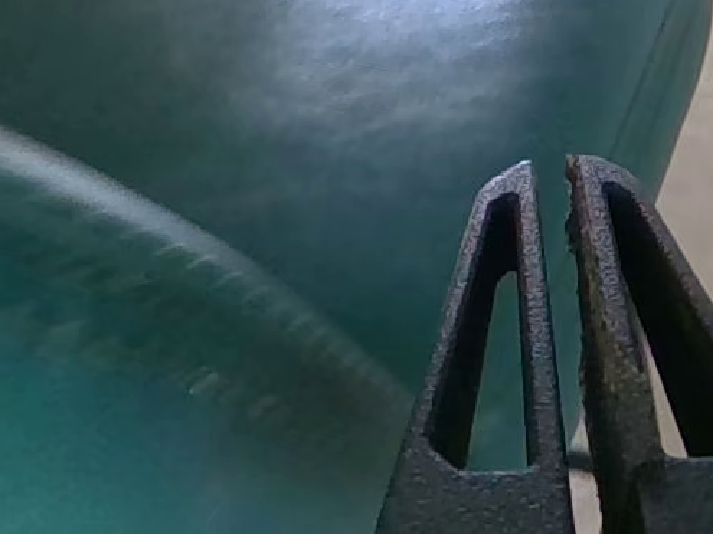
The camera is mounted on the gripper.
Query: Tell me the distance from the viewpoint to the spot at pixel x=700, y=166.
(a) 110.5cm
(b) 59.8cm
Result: a
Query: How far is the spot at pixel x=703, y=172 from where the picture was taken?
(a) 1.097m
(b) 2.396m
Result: a
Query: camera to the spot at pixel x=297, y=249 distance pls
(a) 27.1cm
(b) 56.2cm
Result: a
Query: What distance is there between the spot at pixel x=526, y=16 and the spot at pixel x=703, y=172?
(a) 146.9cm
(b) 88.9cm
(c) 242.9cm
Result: b
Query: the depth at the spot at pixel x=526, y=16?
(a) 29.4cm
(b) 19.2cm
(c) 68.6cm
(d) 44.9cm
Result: a
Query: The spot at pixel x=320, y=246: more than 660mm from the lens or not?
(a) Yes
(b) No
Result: b
